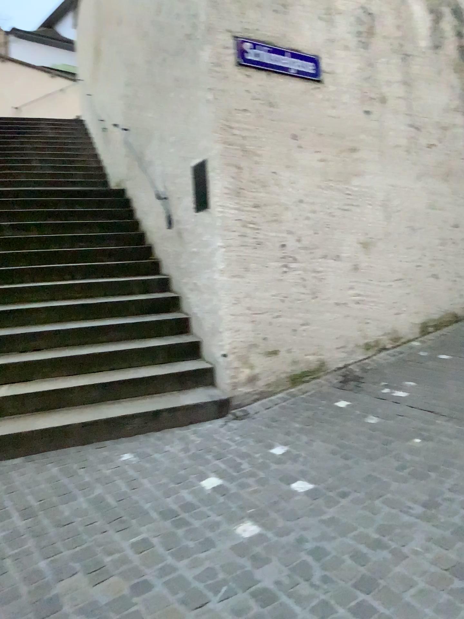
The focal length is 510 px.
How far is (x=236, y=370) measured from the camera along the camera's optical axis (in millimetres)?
3834

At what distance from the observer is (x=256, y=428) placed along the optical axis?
11.5 ft

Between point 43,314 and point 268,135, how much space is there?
250 cm

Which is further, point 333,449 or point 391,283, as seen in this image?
point 391,283

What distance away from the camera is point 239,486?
2.74 metres

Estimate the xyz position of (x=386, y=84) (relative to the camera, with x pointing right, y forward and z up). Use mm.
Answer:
(1475, 4844, 2065)

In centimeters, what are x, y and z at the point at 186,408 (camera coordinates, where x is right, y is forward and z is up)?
(-33, 374, -77)

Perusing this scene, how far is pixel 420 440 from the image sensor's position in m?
3.10

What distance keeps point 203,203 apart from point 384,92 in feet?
7.02

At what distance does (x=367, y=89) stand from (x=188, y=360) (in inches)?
116

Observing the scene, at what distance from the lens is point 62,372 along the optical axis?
3900mm

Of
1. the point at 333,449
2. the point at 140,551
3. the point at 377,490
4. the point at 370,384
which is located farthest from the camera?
the point at 370,384

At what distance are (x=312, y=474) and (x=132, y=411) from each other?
4.54 ft

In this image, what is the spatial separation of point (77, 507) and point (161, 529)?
51 cm

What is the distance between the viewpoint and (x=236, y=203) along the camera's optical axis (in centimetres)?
384

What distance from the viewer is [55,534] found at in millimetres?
2369

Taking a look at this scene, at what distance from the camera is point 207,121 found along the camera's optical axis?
3.96 meters

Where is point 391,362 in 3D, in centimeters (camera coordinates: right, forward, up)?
(142, 454, -53)

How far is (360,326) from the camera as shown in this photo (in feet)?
15.2

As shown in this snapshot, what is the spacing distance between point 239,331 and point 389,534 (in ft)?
6.22

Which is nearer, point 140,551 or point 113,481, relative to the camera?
point 140,551

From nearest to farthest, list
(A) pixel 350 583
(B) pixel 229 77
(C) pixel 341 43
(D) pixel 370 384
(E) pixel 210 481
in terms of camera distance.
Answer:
(A) pixel 350 583, (E) pixel 210 481, (B) pixel 229 77, (D) pixel 370 384, (C) pixel 341 43
